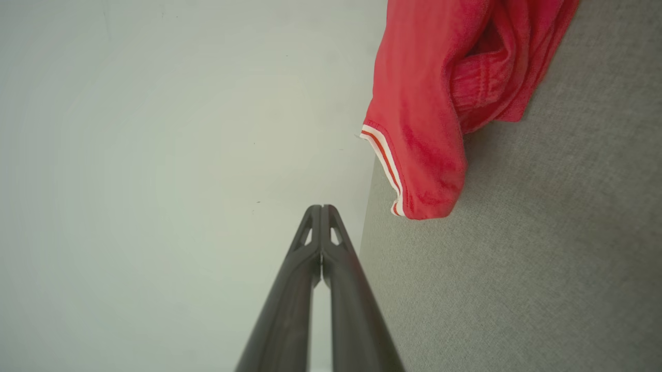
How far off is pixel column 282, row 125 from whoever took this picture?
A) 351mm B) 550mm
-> B
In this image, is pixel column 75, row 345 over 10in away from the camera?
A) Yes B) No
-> A
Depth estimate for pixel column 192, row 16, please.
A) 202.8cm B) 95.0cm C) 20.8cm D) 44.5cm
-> D
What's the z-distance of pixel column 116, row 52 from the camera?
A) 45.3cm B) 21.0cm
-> A
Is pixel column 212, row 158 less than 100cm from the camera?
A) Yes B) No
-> A
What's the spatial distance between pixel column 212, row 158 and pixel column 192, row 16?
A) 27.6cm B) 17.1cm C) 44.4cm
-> A
